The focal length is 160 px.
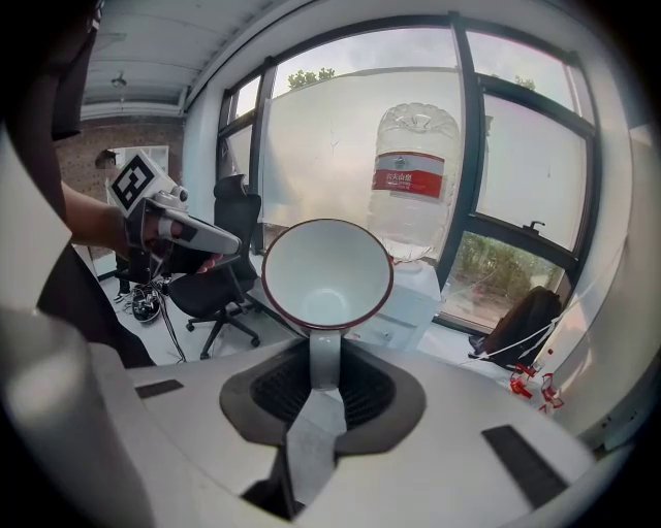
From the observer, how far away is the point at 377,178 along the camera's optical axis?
1.316 feet

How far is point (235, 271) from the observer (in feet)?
3.282

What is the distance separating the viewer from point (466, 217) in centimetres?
62.2

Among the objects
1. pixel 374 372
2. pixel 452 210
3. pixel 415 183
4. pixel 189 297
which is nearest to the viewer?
pixel 374 372

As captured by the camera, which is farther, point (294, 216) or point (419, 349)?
point (294, 216)

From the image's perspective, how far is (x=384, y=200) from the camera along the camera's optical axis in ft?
1.290

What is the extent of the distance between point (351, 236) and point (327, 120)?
1305mm

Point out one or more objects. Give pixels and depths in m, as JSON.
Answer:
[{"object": "empty bowl", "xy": [325, 273], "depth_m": 0.110}]

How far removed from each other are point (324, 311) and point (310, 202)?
1.231 m

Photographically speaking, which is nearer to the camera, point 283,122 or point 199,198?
point 283,122

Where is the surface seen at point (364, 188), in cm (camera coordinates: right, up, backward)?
(23.4, 47.9, -96.1)

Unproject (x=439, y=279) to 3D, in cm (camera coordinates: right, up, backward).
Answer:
(63.6, -11.2, -78.2)

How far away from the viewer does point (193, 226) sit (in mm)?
152

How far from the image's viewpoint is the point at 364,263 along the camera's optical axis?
0.109 metres

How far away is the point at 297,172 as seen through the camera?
119.3 cm

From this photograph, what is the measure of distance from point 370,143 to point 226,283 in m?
1.289

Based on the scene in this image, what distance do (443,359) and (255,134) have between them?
7.440 feet

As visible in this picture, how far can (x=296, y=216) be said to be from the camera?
132.1 centimetres
